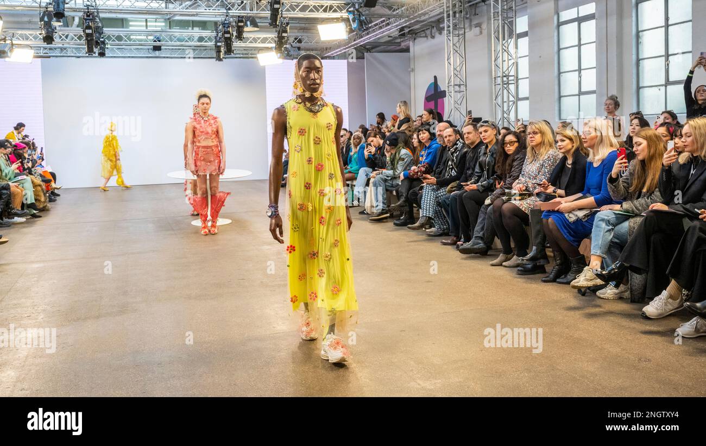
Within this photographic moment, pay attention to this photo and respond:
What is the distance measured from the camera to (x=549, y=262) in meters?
4.84

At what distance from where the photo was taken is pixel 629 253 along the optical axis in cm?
360

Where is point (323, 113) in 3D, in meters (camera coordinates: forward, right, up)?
(3.00, -0.13, 0.49)

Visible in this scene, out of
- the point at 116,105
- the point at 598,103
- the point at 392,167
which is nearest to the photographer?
the point at 392,167

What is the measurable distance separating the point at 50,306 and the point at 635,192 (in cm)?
370

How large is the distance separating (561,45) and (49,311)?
9321 mm

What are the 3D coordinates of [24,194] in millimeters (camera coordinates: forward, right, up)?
(9008, -4451, 390)

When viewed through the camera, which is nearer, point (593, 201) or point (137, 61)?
point (593, 201)

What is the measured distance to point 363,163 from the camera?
352 inches

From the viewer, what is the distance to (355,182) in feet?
29.6

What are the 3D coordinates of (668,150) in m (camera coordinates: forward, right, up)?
(3.66, 1.74, 0.40)

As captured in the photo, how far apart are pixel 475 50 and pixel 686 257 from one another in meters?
10.8

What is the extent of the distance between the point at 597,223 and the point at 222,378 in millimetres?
2449

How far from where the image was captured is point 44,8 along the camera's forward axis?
11.9 metres

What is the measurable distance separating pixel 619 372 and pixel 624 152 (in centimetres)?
207

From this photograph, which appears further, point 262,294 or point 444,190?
point 444,190

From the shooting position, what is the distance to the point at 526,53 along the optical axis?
40.1ft

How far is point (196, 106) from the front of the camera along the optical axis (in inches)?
283

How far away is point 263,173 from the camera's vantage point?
16.8 meters

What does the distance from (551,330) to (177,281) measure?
2714mm

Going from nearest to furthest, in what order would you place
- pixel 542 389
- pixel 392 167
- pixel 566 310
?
pixel 542 389, pixel 566 310, pixel 392 167

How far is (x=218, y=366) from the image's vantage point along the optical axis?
2.94 m

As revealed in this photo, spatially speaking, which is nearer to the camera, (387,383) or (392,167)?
(387,383)
